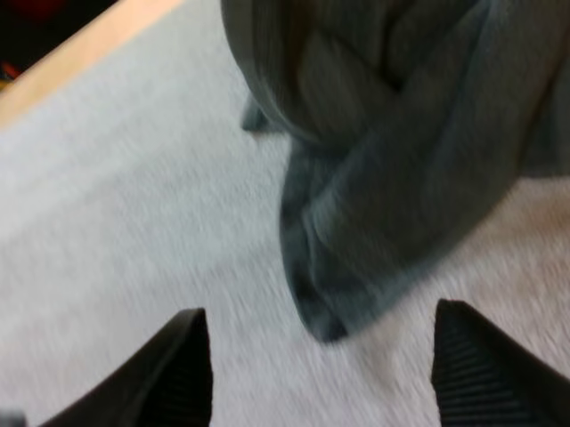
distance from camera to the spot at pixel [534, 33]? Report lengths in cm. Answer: 23.9 centimeters.
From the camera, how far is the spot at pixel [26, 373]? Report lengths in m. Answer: 0.480 meters.
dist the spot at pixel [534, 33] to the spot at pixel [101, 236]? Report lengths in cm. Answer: 36.6 centimeters.
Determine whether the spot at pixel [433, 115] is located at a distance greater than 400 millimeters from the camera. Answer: No.
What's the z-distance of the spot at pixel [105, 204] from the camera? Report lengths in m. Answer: 0.475 meters.
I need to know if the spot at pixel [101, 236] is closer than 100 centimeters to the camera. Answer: Yes.
